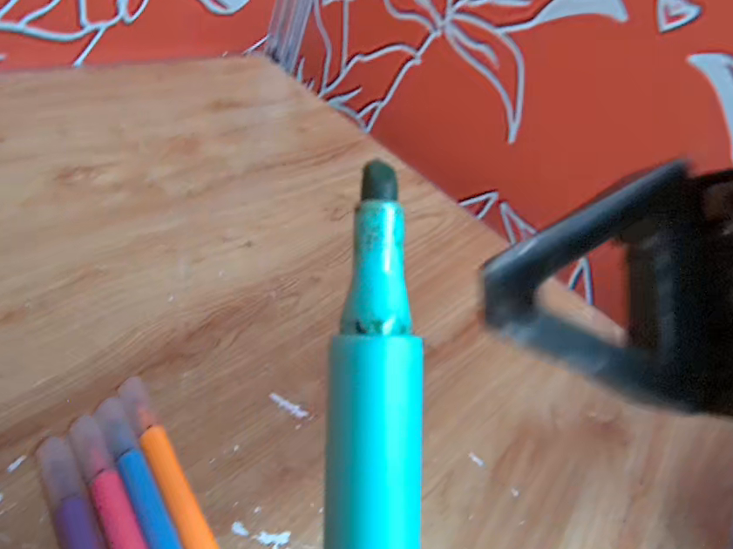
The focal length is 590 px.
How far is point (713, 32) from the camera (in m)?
0.56
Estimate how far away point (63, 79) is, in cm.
57.0
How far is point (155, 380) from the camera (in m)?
0.37
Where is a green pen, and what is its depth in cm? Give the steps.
Pixel: (371, 523)
Edges: (325, 510), (419, 512)
Apparent size = sqrt((419 - 325)^2 + (512 - 510)^2) = 94 px
Actual size: about 1.4 cm
Depth = focal length * actual size / apparent size = 590 * 1.4 / 94 = 8.8 cm
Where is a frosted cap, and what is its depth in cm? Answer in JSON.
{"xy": [63, 483], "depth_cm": 29.5}
